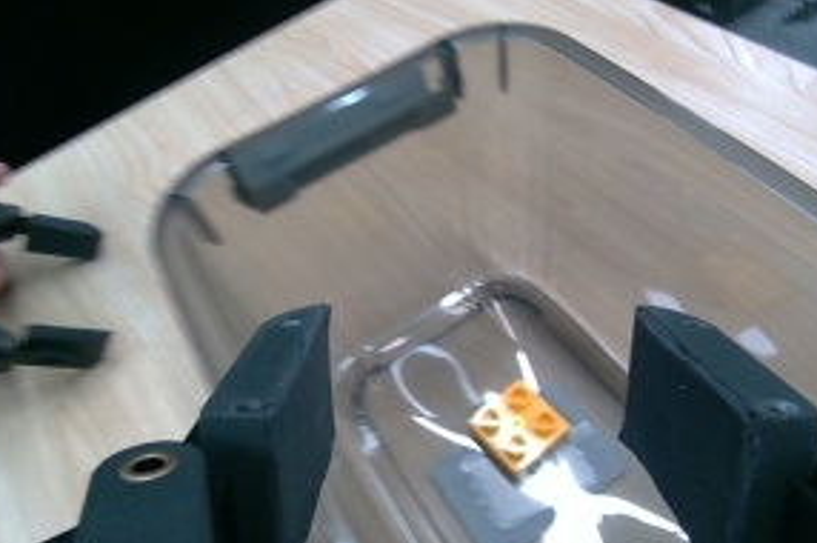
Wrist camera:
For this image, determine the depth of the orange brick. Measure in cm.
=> Somewhere near 26.9 cm.
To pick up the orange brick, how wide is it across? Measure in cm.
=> 3.4 cm
